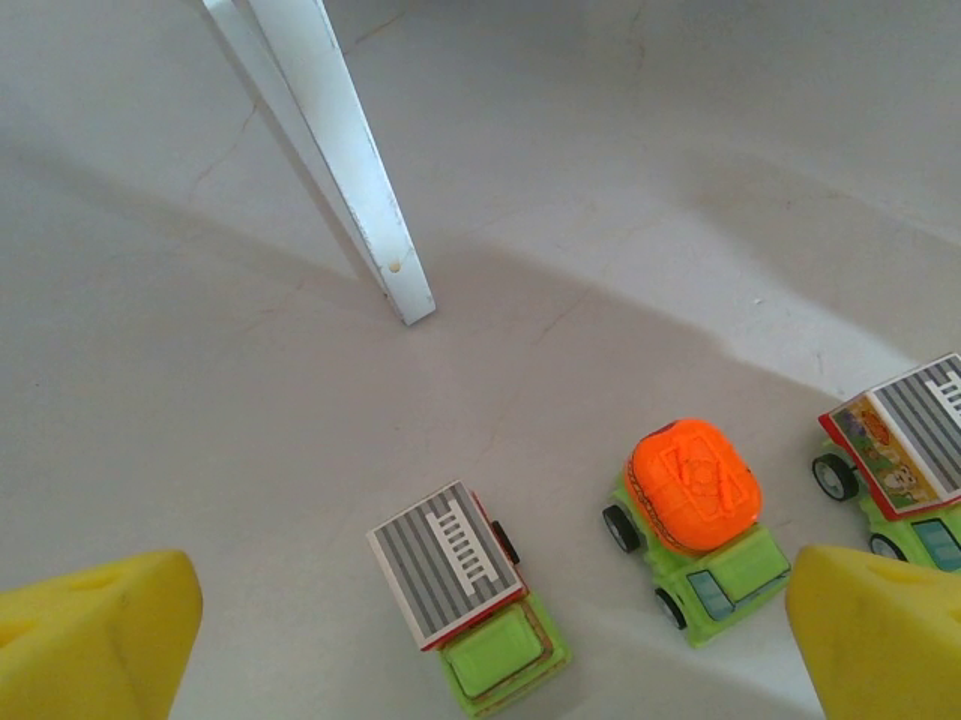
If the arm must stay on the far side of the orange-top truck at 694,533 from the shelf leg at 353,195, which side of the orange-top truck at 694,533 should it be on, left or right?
right
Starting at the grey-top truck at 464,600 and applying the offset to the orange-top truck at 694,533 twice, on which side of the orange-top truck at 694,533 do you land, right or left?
right
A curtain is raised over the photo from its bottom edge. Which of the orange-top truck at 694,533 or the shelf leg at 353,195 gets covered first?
the orange-top truck
